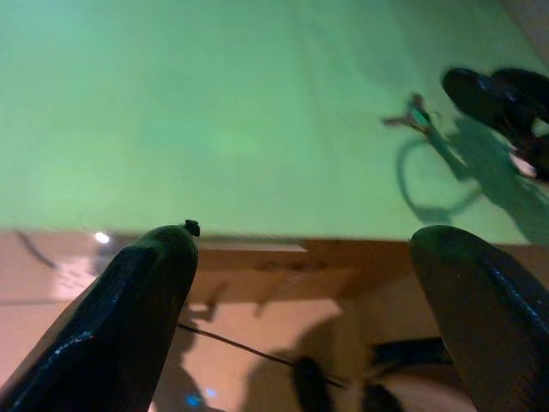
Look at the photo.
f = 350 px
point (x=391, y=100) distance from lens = 11.6 inches.
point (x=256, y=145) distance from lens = 8.6 inches.
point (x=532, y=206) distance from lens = 11.8 inches.
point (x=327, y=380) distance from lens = 32.4 inches.
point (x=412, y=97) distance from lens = 12.1 inches.
